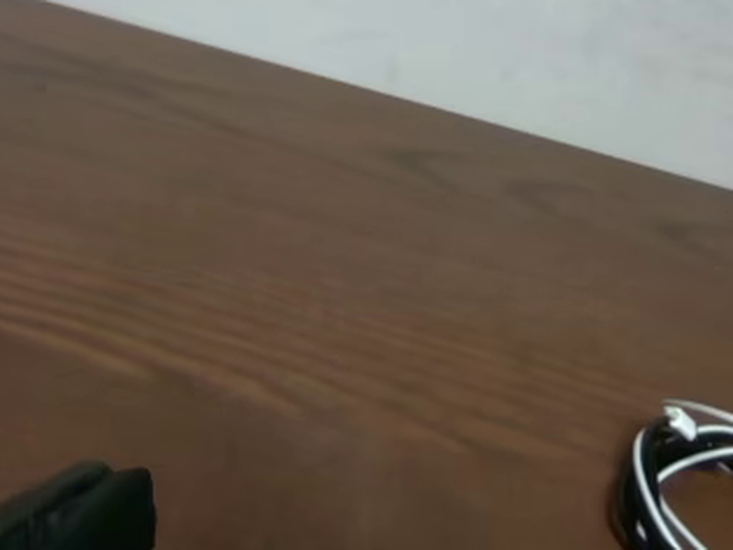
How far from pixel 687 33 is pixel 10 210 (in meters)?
0.453

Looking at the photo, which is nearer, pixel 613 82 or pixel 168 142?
pixel 168 142

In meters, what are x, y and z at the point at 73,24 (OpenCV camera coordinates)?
(-0.214, -0.187, 0.593)

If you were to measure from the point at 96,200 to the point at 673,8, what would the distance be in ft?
1.334

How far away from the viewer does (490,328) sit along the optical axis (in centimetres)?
38.9

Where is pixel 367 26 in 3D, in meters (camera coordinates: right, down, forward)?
(0.002, -0.189, 0.573)

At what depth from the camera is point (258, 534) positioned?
27.7 cm

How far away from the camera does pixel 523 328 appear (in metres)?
0.393

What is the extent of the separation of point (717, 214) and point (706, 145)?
0.205 ft

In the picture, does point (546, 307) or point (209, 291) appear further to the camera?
point (546, 307)

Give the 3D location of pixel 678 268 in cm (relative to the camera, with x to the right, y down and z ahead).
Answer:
(20.5, -0.4, 47.0)

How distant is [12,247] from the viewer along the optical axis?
1.246ft

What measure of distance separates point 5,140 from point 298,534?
0.296 meters

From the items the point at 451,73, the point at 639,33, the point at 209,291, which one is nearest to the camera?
the point at 209,291

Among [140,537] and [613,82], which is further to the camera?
[613,82]

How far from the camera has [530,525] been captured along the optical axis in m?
0.295

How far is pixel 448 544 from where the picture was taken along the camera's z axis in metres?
0.284

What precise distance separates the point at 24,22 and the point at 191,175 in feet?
0.741

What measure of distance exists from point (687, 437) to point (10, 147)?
1.262ft

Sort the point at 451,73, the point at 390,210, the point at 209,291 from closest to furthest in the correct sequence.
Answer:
the point at 209,291
the point at 390,210
the point at 451,73

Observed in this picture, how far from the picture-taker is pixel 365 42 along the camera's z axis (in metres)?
0.580

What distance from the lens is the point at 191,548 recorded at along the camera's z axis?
270 mm

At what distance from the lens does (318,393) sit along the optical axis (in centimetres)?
33.5
